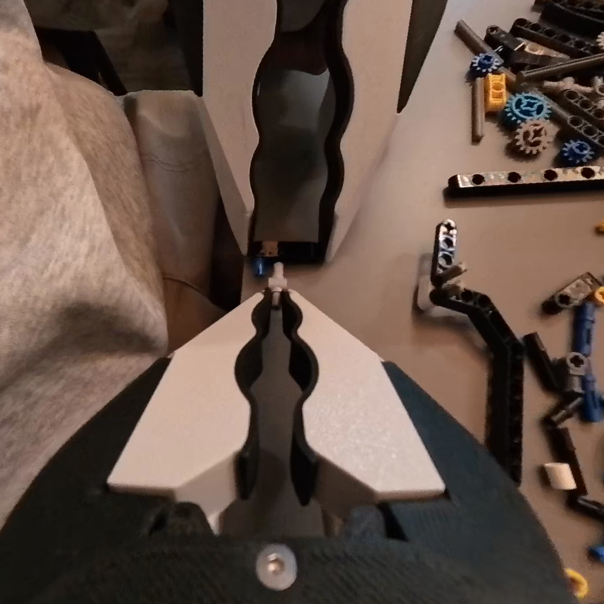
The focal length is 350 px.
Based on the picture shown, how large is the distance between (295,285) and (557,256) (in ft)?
0.391

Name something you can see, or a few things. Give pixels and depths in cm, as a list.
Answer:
- white pin (277,274): 15.5 cm

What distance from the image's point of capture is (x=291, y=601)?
0.145 feet

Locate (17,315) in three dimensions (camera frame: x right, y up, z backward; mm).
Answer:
(-90, -5, -103)

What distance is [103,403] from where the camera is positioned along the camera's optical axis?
5.56 inches

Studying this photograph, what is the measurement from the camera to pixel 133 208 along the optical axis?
0.577 ft

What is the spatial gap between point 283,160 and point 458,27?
130 mm

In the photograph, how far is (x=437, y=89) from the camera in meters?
0.208

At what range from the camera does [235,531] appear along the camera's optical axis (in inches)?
5.06

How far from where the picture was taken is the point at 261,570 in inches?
1.86

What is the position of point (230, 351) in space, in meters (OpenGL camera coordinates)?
(-0.021, -0.014, -0.096)

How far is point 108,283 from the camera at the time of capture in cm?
12.3

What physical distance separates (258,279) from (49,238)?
0.274 feet

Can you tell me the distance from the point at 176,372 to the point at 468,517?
0.069 meters

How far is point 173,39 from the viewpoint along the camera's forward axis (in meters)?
1.216
